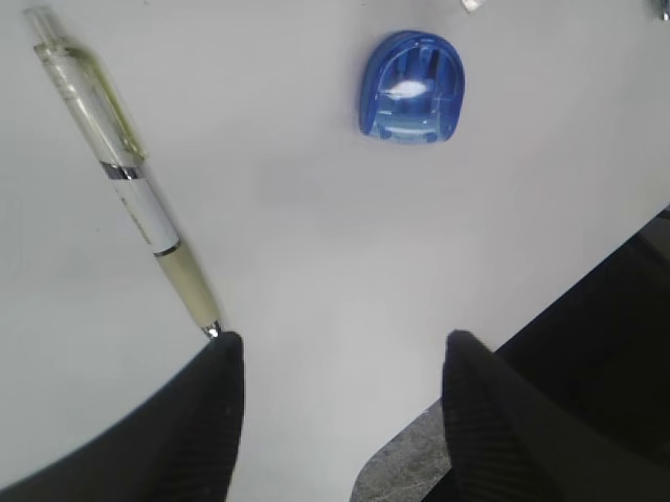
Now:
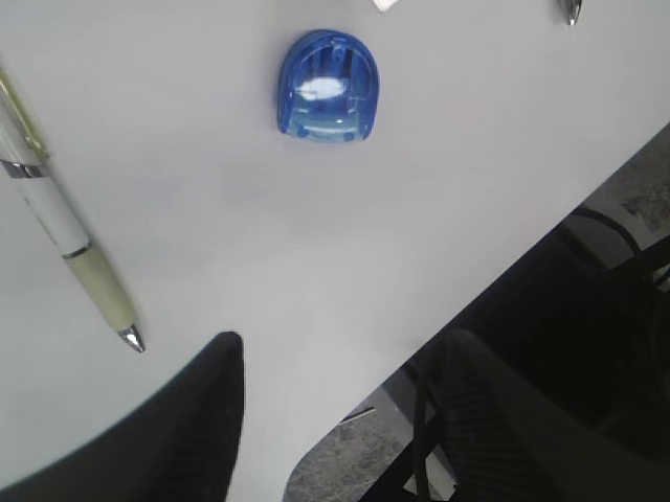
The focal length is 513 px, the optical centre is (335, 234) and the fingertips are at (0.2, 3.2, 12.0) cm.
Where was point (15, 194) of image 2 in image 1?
[113, 194]
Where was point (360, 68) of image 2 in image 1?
[446, 68]
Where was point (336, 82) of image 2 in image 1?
[421, 82]
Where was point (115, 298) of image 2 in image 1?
[200, 295]
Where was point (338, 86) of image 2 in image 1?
[423, 87]
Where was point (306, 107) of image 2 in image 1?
[389, 109]
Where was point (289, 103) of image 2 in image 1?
[373, 105]
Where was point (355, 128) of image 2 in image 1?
[436, 128]
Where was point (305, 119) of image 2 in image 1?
[387, 121]
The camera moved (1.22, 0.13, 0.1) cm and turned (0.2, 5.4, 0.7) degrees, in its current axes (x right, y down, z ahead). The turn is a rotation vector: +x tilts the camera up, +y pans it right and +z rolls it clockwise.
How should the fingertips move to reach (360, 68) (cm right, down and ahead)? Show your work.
Match in image 1: (446, 68)
Lens distortion: small
With the camera's turn undone = (446, 68) rotated by (-0.2, -5.4, -0.7) degrees = (394, 72)
Parallax in x = 394 - 360 = 34 px
Pixels from centre = 394 - 335 = 59 px
Depth = (focal length * move right - pixels from centre * move ahead) / parallax = (513 * 1.22 - 59 * 0.1) / 34 = (625.86 - 5.9) / 34 = 619.96 / 34 = 18.2 cm
Right of the camera = (x - centre x) * depth / focal length = (360 - 335) * 18.2 / 513 = 0.9 cm
Down from the camera = (y - centre y) * depth / focal length = (68 - 234) * 18.2 / 513 = -5.9 cm
From the fingertips = (right, down, depth) - fingertips = (0.9, -5.9, 18.2) - (0.2, 3.2, 12.0) = (0.7, -9.1, 6.2) cm
If I closed now, would that point be between the fingertips? no
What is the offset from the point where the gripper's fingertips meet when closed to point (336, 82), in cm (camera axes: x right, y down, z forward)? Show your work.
Match in image 1: (421, 82)
Lens distortion: small
With the camera's turn undone = (421, 82) rotated by (-0.2, -5.4, -0.7) degrees = (370, 85)
Parallax in x = 370 - 336 = 34 px
Pixels from centre = 370 - 335 = 35 px
Depth = (focal length * move right - pixels from centre * move ahead) / parallax = (513 * 1.22 - 35 * 0.1) / 34 = (625.86 - 3.5) / 34 = 622.36 / 34 = 18.3 cm
Right of the camera = (x - centre x) * depth / focal length = (336 - 335) * 18.3 / 513 = 0.0 cm
Down from the camera = (y - centre y) * depth / focal length = (82 - 234) * 18.3 / 513 = -5.4 cm
From the fingertips = (right, down, depth) - fingertips = (0.0, -5.4, 18.3) - (0.2, 3.2, 12.0) = (-0.2, -8.6, 6.3) cm
If I closed now, would that point be between the fingertips? no
